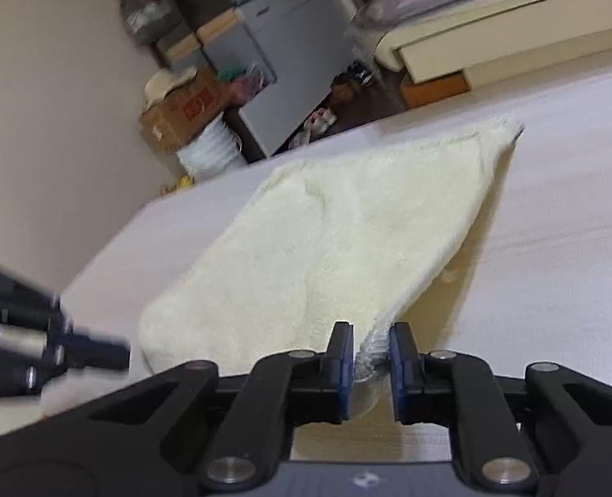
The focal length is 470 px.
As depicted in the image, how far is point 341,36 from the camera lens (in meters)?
3.12

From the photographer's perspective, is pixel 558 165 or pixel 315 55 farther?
pixel 315 55

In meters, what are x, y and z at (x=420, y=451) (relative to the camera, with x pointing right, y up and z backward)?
(0.041, -0.078, -0.164)

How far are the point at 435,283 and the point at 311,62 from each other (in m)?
2.83

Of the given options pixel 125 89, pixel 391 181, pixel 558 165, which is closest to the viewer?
pixel 558 165

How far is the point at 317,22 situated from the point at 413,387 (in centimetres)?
320.4

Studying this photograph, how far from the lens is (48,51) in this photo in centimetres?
185.1

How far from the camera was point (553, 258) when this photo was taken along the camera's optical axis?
0.20 m

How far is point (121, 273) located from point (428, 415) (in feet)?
1.70

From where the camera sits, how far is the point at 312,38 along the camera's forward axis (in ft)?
9.36

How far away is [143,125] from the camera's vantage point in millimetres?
2188

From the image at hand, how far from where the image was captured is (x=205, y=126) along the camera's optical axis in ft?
7.30

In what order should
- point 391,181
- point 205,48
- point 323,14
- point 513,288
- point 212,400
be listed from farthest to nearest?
1. point 323,14
2. point 205,48
3. point 391,181
4. point 513,288
5. point 212,400

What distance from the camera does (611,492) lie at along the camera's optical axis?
46 millimetres

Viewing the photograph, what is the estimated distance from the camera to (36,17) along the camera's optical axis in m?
1.79

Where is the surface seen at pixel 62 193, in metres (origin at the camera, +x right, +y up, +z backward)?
(-1.103, 0.230, -1.900)

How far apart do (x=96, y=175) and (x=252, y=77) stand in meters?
0.98

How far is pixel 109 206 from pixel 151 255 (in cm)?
173.5

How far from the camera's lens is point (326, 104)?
9.643 ft

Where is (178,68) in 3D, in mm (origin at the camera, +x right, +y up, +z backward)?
(-759, 1015, -2496)

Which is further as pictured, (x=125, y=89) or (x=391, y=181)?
(x=125, y=89)

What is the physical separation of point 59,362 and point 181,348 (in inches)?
3.44

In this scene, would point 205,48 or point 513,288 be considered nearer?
point 513,288
